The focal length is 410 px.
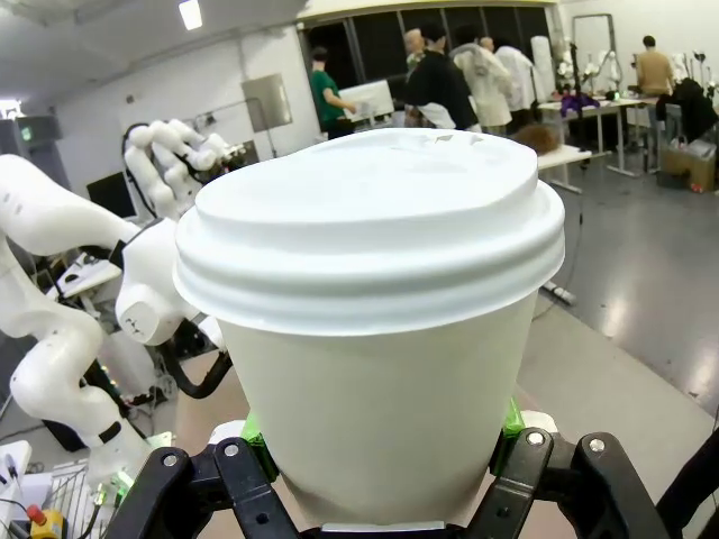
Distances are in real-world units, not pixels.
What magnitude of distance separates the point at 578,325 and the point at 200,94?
586.8cm

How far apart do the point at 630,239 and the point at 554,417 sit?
1.890 m

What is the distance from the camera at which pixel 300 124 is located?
6.222 m

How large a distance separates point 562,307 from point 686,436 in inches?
44.31

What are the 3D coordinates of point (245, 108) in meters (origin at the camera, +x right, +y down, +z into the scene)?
(-1.780, -2.644, 5.823)

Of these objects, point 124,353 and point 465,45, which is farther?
point 465,45

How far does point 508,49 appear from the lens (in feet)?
12.706

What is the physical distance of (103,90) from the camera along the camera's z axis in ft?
15.840

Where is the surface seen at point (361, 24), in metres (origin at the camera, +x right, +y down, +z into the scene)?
(0.019, -4.210, 5.871)

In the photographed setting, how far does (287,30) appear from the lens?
5630mm

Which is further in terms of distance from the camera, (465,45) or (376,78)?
(376,78)

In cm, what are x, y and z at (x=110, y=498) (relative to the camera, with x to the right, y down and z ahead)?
(-52.5, 46.3, 65.7)

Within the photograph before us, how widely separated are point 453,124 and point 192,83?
4.468m

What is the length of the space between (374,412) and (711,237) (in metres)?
3.618

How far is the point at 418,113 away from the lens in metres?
3.061

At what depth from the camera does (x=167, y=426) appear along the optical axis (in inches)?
75.06

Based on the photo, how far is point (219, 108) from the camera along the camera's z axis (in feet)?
18.569

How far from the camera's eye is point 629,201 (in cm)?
325.3

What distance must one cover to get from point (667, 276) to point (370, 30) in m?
5.913

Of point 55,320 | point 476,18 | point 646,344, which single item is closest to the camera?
point 55,320

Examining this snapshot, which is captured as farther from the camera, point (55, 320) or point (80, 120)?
point (80, 120)

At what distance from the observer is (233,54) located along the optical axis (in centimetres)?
545.8

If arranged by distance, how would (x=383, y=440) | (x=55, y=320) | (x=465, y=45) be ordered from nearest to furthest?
(x=383, y=440) < (x=55, y=320) < (x=465, y=45)
